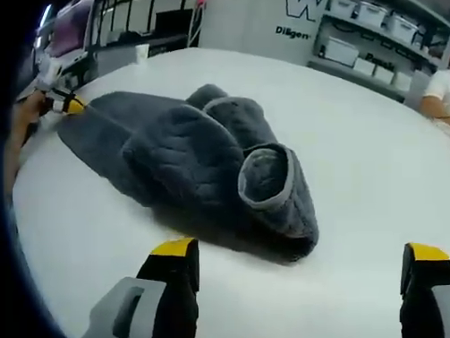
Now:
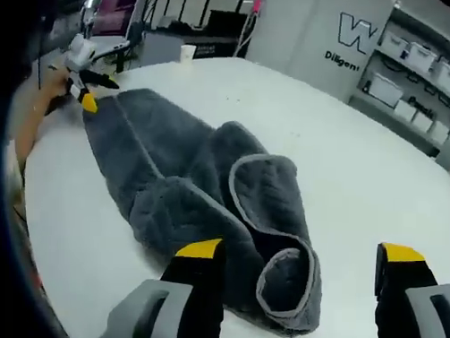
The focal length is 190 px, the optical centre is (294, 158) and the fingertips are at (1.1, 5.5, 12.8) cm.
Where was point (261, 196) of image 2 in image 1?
[234, 129]
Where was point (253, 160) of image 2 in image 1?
[220, 102]
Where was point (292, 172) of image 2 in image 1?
[258, 110]
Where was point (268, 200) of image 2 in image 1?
[241, 130]
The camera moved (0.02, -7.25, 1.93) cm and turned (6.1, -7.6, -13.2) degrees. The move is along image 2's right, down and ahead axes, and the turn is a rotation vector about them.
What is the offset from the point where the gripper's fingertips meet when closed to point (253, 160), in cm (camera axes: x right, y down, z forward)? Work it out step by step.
In image 1: (220, 102)
Lens distortion: too large to triangulate
Depth by eye ≈ 23.8 cm
Right of the camera = (x - centre x) × depth / focal length = (253 - 294) × 23.8 / 190 = -5.1 cm
Down from the camera = (y - centre y) × depth / focal length = (160 - 158) × 23.8 / 190 = 0.3 cm
Offset = (right, down, depth) - fingertips = (-5.1, 0.3, 23.8) - (1.1, 5.5, 12.8) = (-6.2, -5.2, 11.0) cm
Is that point where the fingertips would close? no
